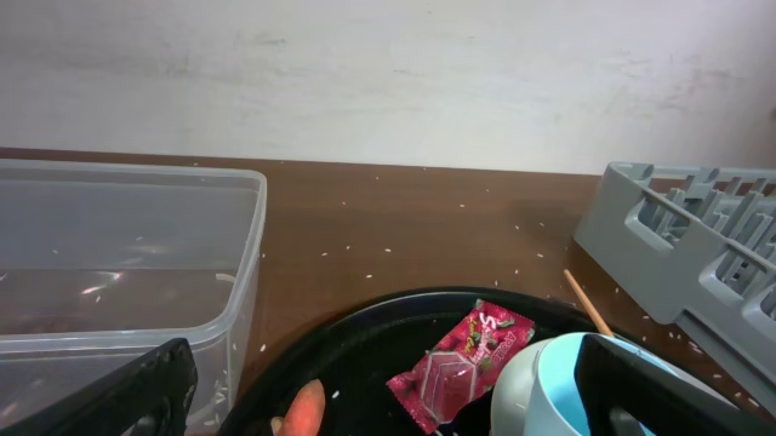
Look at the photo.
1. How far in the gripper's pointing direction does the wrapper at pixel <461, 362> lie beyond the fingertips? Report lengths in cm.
Around 15.2 centimeters to go.
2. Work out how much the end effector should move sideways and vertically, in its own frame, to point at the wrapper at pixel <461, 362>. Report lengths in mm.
Move the gripper 56 millimeters right and 160 millimeters down.
